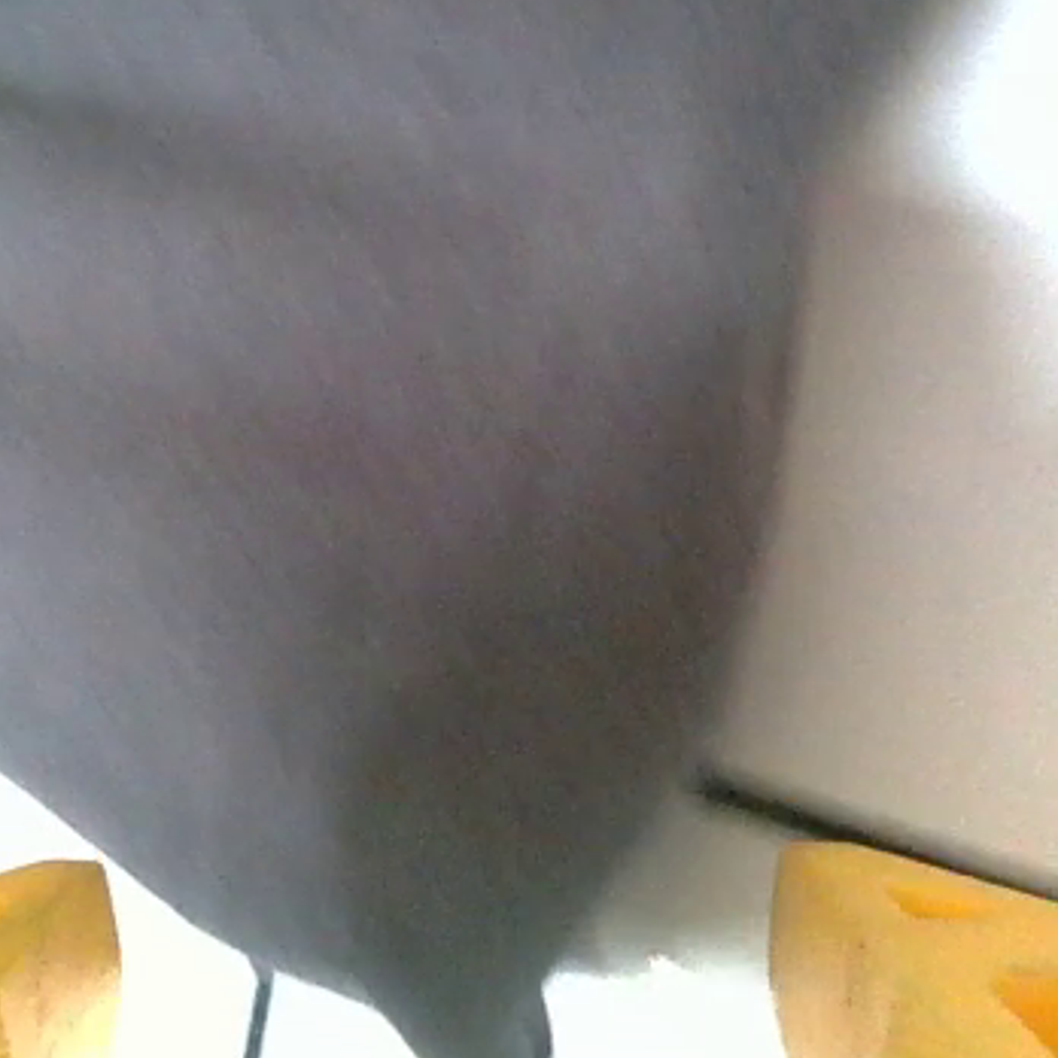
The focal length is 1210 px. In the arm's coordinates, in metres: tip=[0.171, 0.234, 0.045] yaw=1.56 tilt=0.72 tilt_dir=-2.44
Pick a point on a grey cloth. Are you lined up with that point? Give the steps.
Grey cloth: pixel (126, 235)
Where the gripper would land if it went straight down: (558, 852)
Gap right in the image ≈ -0.048 m
Gap up in the image ≈ 0.064 m
Image right, in the arm's axes = (cos(yaw), sin(yaw)) = (cos(1.56), sin(1.56)) = (0.011, 1.000)
Image up, in the arm's axes = (-sin(yaw), cos(yaw)) = (-1.000, 0.011)
Move = gap right × image right + gap up × image up = -0.048 × (0.011, 1.000) + 0.064 × (-1.000, 0.011) = (-0.065, -0.047) m
Goal = tip + move = (0.171, 0.234) + (-0.065, -0.047) = (0.106, 0.187) m
Length of the move = √((-0.065)² + (-0.047)²) = 0.080 m
Lined up (within 0.02 m)? 0.080 ≥ 0.02, so no
